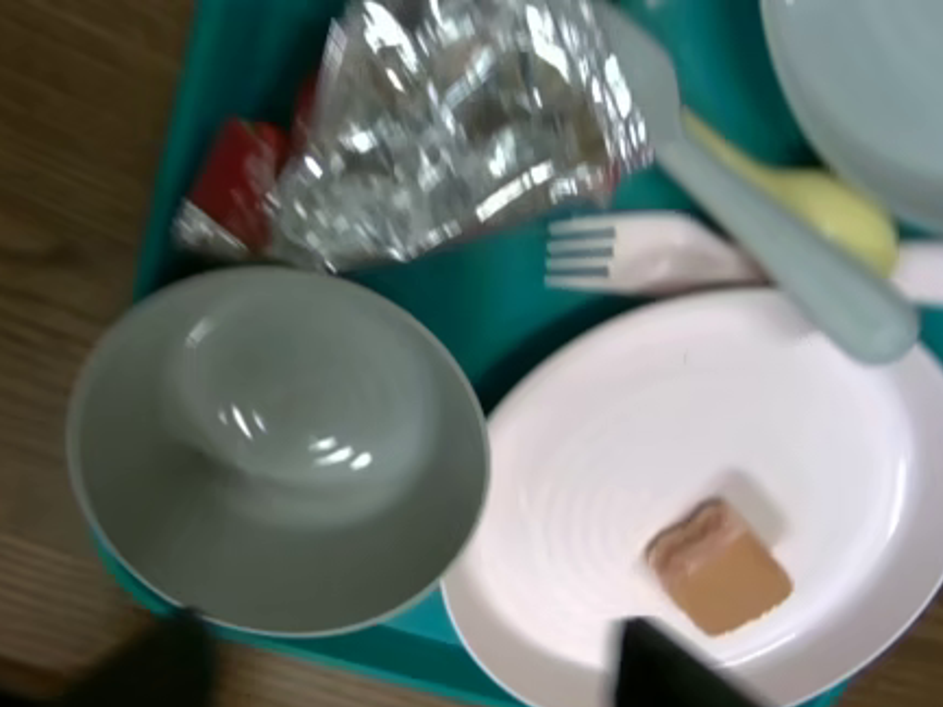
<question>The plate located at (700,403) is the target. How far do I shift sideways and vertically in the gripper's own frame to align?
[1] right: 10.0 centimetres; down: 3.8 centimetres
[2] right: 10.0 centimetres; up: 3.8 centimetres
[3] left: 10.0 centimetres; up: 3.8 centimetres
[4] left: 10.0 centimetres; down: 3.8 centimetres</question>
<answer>[1]</answer>
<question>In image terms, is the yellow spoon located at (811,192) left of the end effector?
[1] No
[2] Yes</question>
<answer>[1]</answer>
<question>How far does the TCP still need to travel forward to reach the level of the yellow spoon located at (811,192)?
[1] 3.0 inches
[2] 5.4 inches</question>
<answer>[2]</answer>
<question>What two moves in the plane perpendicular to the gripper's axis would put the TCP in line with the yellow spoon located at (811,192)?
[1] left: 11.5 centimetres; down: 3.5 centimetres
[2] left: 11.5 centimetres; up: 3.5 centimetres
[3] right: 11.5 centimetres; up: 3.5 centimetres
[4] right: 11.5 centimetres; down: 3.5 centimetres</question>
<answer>[3]</answer>
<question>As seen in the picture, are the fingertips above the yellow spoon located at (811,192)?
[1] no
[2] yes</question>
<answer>[1]</answer>
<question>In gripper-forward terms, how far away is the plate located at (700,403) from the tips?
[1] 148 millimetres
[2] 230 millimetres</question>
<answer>[1]</answer>
